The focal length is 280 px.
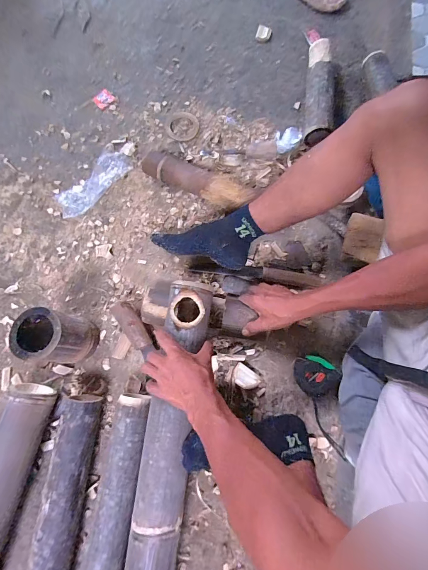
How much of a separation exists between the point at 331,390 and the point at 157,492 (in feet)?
1.194

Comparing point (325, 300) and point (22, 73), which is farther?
point (22, 73)

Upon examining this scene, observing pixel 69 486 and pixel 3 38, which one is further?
pixel 3 38

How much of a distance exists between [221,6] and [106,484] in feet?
4.291

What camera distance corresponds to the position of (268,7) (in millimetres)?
832

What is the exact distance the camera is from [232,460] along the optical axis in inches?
14.04

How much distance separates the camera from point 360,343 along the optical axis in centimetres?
57.2

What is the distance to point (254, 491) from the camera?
1.038 feet

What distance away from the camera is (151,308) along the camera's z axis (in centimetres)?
62.7

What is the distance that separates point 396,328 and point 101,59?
3.364 feet

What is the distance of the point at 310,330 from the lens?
647mm

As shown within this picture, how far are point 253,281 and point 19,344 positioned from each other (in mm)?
471

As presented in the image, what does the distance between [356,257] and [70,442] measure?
66.9cm

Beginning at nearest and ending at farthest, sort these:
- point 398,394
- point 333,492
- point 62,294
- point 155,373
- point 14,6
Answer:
point 398,394
point 155,373
point 333,492
point 62,294
point 14,6

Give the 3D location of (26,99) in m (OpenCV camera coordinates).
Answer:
(-0.549, -0.550, 0.808)

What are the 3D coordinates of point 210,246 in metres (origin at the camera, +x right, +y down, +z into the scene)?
(-0.007, -0.089, 0.623)

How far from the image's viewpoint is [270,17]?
823 millimetres

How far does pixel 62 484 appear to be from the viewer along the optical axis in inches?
21.90

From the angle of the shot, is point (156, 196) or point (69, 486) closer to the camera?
point (69, 486)

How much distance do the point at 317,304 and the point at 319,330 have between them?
18.7 cm

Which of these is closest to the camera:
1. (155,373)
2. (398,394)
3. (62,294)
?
(398,394)

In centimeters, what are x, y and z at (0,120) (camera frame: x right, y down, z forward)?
(-62.4, -48.6, 81.5)

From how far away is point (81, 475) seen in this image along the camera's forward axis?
57.1 centimetres
